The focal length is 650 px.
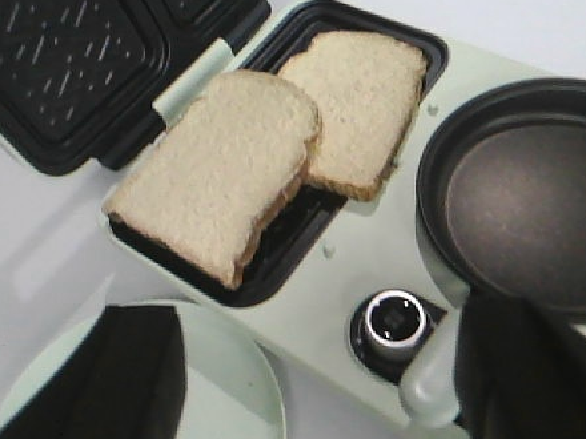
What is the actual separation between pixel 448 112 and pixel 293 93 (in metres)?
0.10

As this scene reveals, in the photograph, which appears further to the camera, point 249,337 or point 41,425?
point 249,337

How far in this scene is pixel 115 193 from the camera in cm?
42.6

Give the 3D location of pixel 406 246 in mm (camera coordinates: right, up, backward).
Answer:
(68, -16, -390)

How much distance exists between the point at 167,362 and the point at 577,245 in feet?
1.09

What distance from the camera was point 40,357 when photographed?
0.43 metres

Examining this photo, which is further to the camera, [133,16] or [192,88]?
[192,88]

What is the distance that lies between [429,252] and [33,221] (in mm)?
314

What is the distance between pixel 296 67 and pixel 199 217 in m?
0.14

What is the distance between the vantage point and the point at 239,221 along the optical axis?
1.286 ft

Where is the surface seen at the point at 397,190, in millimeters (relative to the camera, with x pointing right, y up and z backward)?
(66, 18, -409)

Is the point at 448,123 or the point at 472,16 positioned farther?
the point at 472,16

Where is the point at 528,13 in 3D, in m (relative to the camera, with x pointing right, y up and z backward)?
(0.200, 0.175, -0.545)

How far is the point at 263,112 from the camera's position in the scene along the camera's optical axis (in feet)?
1.38

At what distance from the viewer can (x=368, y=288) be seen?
0.38m

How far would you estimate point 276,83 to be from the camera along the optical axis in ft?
1.41

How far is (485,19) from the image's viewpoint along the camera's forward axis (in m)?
0.55

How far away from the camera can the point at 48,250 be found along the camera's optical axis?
50.4 cm

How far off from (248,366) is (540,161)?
22.4 cm

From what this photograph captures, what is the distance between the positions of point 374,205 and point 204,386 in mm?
157

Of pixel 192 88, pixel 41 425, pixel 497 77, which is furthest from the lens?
pixel 192 88

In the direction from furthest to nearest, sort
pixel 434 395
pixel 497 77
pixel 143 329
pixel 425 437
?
pixel 497 77 → pixel 425 437 → pixel 434 395 → pixel 143 329

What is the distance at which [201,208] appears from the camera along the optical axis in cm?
40.3
